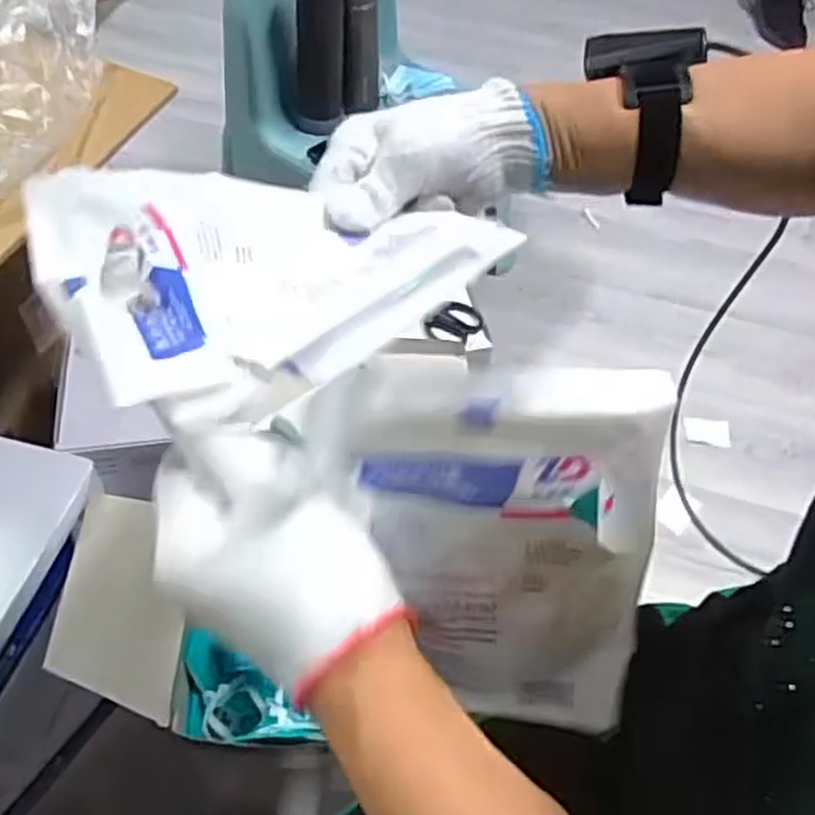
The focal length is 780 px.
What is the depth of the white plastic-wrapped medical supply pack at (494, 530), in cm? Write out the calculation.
Opposite edges: (517, 369), (517, 720)
Real span ≈ 13.8 cm
Apparent span = 720 - 369 = 351 px
Depth = focal length · real span / apparent span = 780 · 13.8 / 351 = 30.7 cm
